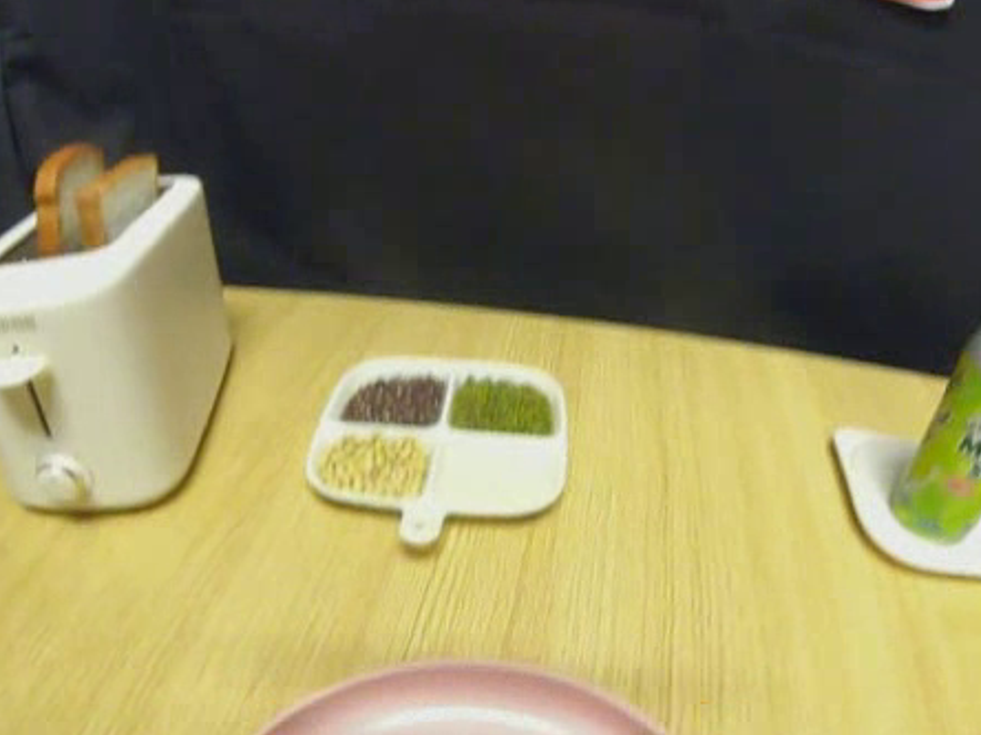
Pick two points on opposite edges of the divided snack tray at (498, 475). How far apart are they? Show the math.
Real size ~ 16.4 cm
Edges: (311, 445), (567, 460)
Size in pixels = sqrt((567 - 311)**2 + (460 - 445)**2) = 256 px
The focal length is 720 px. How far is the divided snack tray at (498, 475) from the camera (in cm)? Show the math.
Depth = focal length * real size / size in pixels = 720 * 16.4 / 256 = 46.1 cm
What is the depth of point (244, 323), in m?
0.639
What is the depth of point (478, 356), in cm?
59.5
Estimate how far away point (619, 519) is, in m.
0.430
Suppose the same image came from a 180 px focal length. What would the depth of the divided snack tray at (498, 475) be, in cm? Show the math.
Depth = focal length * real size / size in pixels = 180 * 16.4 / 256 = 11.5 cm
